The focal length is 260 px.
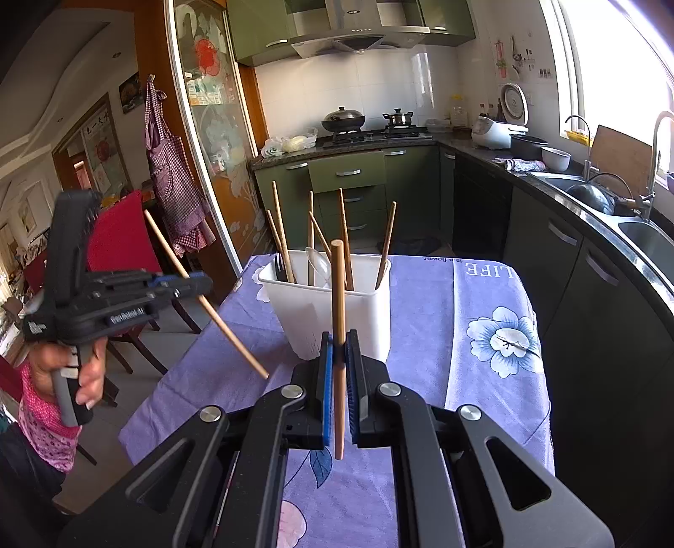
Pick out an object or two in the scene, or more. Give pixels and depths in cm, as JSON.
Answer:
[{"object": "spoon", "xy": [316, 261], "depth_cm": 30.7}, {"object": "wok", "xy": [343, 119], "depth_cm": 154.0}, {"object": "purple flowered cloth", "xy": [463, 304], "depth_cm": 40.9}, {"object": "white plastic utensil holder", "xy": [370, 312], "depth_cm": 25.0}, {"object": "red chair", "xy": [122, 244], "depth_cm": 90.4}]

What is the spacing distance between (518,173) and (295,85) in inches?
72.14

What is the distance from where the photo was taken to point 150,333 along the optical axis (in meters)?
1.576

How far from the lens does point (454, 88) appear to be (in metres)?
1.612

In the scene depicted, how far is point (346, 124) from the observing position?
5.155 ft

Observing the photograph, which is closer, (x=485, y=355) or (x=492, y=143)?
(x=485, y=355)

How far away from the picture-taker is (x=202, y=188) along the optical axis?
1.096 m

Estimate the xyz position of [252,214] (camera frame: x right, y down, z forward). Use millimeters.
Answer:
(-557, -430, 1651)

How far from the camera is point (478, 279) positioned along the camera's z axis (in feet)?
1.480

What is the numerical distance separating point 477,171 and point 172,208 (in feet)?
4.935

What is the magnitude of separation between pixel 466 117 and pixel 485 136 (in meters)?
0.912

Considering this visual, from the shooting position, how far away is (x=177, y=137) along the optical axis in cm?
98.0

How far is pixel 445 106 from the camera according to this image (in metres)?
1.725

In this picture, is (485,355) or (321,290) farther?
(485,355)

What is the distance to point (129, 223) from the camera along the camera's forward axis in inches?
36.40

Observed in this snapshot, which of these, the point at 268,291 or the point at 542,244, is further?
the point at 542,244

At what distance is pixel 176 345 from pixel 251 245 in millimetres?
845

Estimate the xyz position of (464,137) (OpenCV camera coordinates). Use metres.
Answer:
(0.906, -0.988, 1.467)
